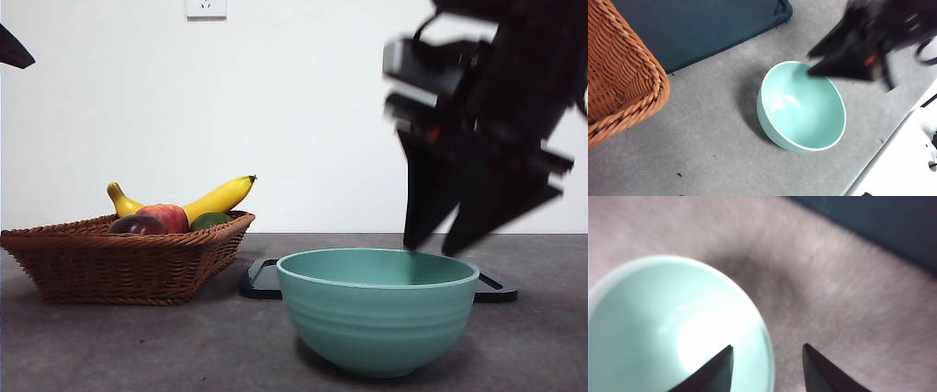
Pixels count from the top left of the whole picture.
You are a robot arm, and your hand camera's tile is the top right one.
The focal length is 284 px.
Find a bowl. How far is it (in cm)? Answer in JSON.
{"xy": [798, 124], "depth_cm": 39.4}
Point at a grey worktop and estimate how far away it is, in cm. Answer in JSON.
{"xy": [721, 190], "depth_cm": 31.7}
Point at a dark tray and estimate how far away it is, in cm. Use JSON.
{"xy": [695, 15], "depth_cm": 38.3}
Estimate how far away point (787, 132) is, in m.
0.383
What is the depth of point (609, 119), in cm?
23.4
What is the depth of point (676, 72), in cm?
34.4
